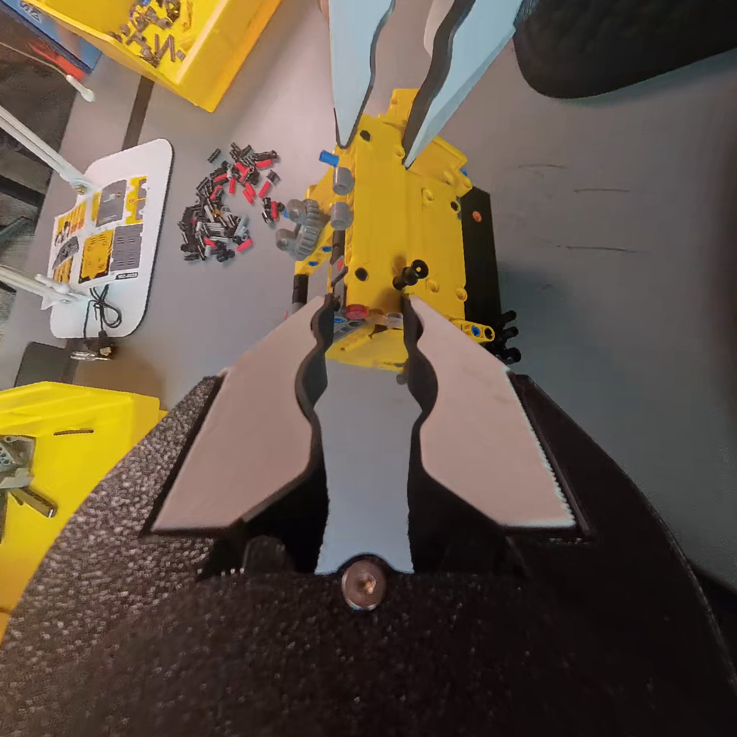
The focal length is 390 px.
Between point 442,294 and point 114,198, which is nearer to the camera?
point 442,294

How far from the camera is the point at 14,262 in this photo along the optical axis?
1.948 metres

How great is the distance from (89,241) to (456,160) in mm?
436

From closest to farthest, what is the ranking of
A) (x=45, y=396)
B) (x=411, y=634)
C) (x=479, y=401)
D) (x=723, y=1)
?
(x=411, y=634), (x=479, y=401), (x=723, y=1), (x=45, y=396)

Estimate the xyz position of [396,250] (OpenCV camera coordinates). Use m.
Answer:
(0.012, -0.048, 0.154)

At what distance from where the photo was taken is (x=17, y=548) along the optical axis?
1.361 ft

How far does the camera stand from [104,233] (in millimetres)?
424

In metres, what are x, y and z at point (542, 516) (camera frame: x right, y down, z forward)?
(0.029, 0.024, 0.066)

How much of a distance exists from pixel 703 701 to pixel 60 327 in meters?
0.571

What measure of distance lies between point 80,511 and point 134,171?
495 mm

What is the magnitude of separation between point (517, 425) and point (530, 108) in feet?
0.870

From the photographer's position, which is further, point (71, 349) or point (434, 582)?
point (71, 349)

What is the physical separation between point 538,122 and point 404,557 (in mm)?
297

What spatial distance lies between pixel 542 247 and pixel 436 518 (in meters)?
0.216

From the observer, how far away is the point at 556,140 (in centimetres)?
24.0

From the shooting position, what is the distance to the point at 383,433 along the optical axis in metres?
0.269

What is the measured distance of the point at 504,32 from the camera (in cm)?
13.6

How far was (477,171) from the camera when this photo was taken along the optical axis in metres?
0.262

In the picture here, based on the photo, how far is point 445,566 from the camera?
0.060 metres

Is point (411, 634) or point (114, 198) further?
point (114, 198)

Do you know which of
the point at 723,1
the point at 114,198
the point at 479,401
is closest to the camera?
the point at 479,401

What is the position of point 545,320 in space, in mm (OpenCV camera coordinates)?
(108, -30, 231)

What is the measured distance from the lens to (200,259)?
373 mm
